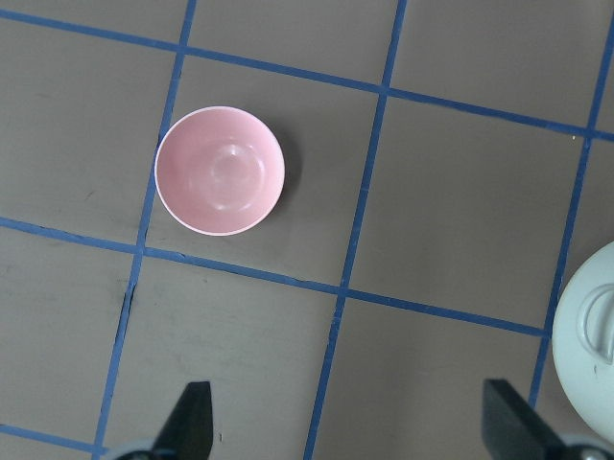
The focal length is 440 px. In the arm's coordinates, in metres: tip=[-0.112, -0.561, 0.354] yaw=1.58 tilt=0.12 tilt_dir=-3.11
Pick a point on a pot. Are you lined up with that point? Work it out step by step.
Pot: pixel (587, 336)
Going straight down, the gripper lands at: (322, 286)
Offset right in the picture: about 0.288 m
Offset up in the picture: about -0.056 m
Picture right, in the arm's axes = (cos(yaw), sin(yaw)) = (cos(1.58), sin(1.58)) = (-0.009, 1.000)
Picture up, in the arm's axes = (-sin(yaw), cos(yaw)) = (-1.000, -0.009)
Move = offset right * picture right + offset up * picture up = 0.288 * (-0.009, 1.000) + (-0.056) * (-1.000, -0.009) = (0.053, 0.289) m
New position = tip + move = (-0.112, -0.561) + (0.053, 0.289) = (-0.059, -0.272) m
Length of the move = sqrt(0.053^2 + 0.289^2) = 0.294 m
Lined up (within 0.02 m)? 0.294 >= 0.02, so no
